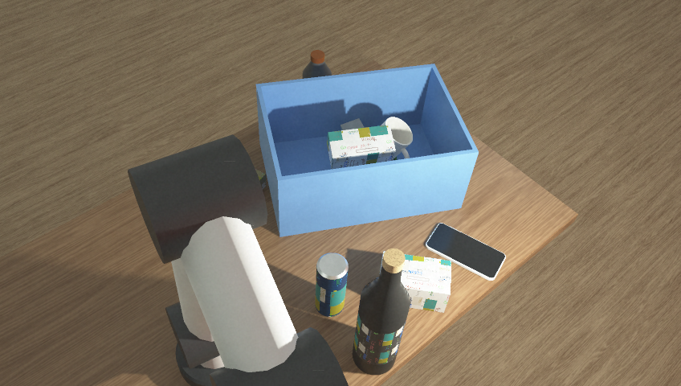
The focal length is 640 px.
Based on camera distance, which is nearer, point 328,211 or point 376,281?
point 376,281

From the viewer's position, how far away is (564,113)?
272.2 cm

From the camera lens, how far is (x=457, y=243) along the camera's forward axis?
1259 millimetres

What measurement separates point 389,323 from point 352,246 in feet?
1.058

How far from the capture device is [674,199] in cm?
244.6

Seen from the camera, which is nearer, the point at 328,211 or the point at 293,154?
the point at 328,211

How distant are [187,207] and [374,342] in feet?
1.605

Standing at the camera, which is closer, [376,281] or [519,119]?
[376,281]

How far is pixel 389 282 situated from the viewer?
899 millimetres

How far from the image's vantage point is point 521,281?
2174 millimetres

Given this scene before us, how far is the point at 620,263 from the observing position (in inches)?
88.27

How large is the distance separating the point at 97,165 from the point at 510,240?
169.7cm

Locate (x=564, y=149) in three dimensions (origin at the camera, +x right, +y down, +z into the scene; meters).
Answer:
(0.908, -0.174, 2.584)

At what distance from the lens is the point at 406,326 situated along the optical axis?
114.5cm

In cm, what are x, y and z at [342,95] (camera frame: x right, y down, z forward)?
(0.4, -20.6, 135.0)

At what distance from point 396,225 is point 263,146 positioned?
1.061ft

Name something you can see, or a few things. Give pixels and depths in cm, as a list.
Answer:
- can (331, 284): 106.0 cm
- phone (466, 252): 124.6 cm
- box (360, 146): 120.5 cm
- bottle (381, 317): 93.7 cm

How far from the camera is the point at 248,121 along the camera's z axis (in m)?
2.593
